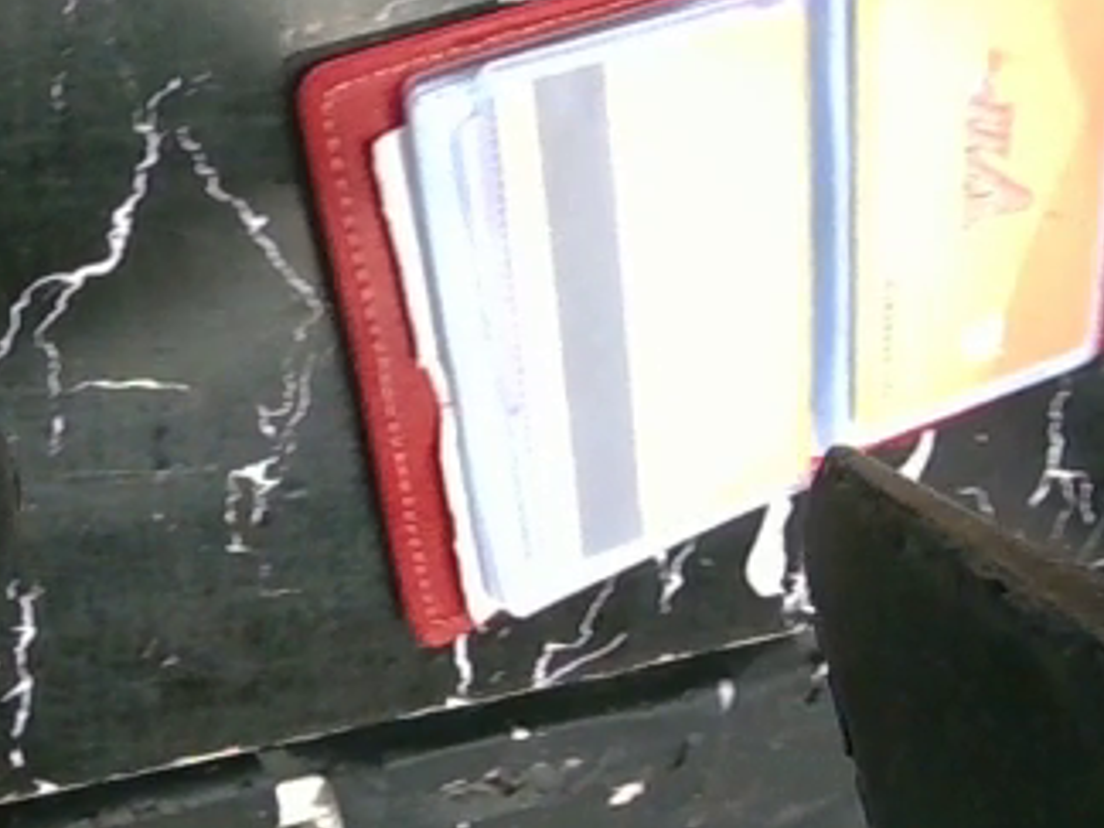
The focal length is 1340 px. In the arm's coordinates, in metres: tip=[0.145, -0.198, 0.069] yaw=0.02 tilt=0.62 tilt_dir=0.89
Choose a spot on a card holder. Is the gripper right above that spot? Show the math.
Card holder: pixel (379, 325)
Where the gripper would land: (248, 292)
Gap right in the picture ≈ 0.018 m
Gap up in the picture ≈ -0.005 m
Picture right, in the arm's axes = (cos(yaw), sin(yaw)) = (cos(0.02), sin(0.02)) = (1.000, 0.020)
Picture up, in the arm's axes = (-sin(yaw), cos(yaw)) = (-0.020, 1.000)
Move = gap right × picture right + gap up × picture up = 0.018 × (1.000, 0.020) + (-0.005) × (-0.020, 1.000) = (0.018, -0.005) m
New position = tip + move = (0.145, -0.198) + (0.018, -0.005) = (0.163, -0.203) m
Length of the move = √(0.018² + (-0.005)²) = 0.019 m
Lined up (within 0.02 m)? 0.019 < 0.02, so yes
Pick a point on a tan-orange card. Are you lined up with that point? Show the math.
Tan-orange card: pixel (986, 175)
Where the gripper would land: (248, 292)
Gap right in the picture ≈ 0.131 m
Gap up in the picture ≈ 0.004 m
Picture right, in the arm's axes = (cos(yaw), sin(yaw)) = (cos(0.02), sin(0.02)) = (1.000, 0.020)
Picture up, in the arm's axes = (-sin(yaw), cos(yaw)) = (-0.020, 1.000)
Move = gap right × picture right + gap up × picture up = 0.131 × (1.000, 0.020) + 0.004 × (-0.020, 1.000) = (0.131, 0.007) m
New position = tip + move = (0.145, -0.198) + (0.131, 0.007) = (0.276, -0.191) m
Length of the move = √(0.131² + 0.007²) = 0.131 m
Lined up (within 0.02 m)? 0.131 ≥ 0.02, so no
